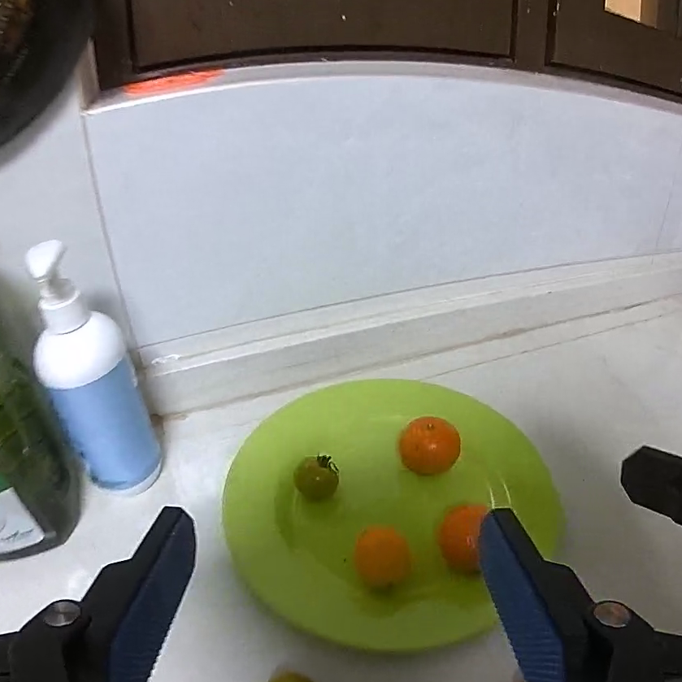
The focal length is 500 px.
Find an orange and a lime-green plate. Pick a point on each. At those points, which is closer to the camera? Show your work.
Orange: at (430, 441), depth ≈ 33.0 cm
Lime-green plate: at (290, 547), depth ≈ 29.7 cm
Comparison: 29.7 < 33.0
Closer to the camera: lime-green plate
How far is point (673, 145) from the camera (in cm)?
42.1
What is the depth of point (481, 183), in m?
0.383
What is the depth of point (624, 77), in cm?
41.9
